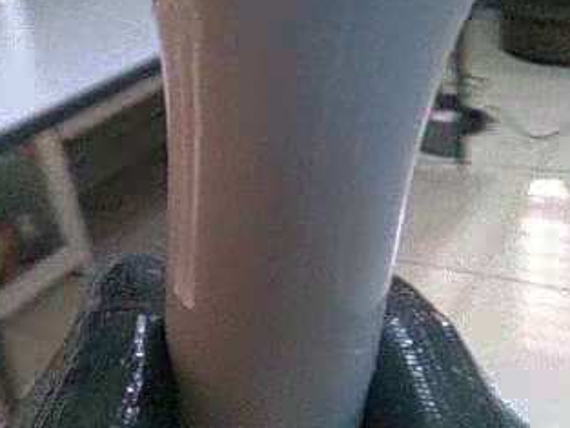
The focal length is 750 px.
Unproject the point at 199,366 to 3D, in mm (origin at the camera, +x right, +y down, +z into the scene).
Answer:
(-8, 14, 68)

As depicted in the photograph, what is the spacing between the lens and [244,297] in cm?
6.1

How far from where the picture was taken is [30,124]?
68.9 centimetres

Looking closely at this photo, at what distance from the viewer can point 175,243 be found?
0.07 m

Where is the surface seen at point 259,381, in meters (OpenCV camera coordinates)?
(-0.002, 0.015, 0.065)

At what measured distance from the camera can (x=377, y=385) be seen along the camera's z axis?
69 millimetres

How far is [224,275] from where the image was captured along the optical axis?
0.201 ft

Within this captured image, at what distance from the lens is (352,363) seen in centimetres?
6.5

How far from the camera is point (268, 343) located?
0.06 meters

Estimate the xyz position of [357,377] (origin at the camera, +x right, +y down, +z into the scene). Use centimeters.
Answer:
(0.6, 1.4, 6.6)

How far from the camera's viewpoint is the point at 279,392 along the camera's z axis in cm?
6.5

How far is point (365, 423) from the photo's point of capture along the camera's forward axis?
69 mm
